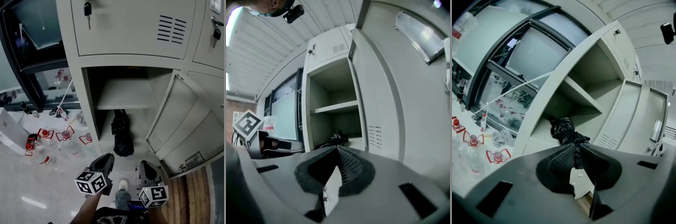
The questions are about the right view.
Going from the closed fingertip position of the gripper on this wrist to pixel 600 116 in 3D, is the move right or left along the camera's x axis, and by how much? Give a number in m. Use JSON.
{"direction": "right", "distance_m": 0.157}

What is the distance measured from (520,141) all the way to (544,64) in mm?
1102

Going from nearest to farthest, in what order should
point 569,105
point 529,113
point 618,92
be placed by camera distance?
point 529,113 < point 618,92 < point 569,105

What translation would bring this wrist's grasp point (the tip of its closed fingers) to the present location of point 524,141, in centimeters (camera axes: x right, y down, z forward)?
(-13.1, 2.2, 4.6)

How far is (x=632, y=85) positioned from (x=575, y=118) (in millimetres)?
408

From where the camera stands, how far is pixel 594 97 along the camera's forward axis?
1.324 ft

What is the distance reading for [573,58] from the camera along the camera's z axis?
0.145 metres

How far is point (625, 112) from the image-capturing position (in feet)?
0.689

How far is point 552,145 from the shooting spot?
0.185 m

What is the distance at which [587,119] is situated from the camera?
1.209ft

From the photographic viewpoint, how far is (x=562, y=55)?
873 mm

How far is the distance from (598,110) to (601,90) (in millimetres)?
179

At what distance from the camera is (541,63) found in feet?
2.892

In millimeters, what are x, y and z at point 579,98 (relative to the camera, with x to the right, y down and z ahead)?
(76, -67, 307)

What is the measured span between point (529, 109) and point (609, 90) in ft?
1.303

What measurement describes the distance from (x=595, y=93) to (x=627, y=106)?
0.772ft

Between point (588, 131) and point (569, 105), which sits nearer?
point (588, 131)

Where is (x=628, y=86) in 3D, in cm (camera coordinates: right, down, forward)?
(32.4, -13.5, 23.1)

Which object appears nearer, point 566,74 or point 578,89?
point 566,74

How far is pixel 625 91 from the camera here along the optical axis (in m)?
0.233

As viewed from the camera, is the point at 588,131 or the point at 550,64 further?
the point at 550,64

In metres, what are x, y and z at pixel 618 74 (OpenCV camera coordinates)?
(0.274, -0.199, 0.239)

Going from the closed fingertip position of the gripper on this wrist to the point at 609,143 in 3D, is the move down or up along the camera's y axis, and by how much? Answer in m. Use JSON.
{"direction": "down", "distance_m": 0.081}

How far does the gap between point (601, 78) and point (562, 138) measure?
0.428m

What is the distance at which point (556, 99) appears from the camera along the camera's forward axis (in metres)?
0.561

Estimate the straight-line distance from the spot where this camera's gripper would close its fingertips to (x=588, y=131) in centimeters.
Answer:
24.4

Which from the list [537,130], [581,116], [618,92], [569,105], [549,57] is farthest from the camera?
[549,57]
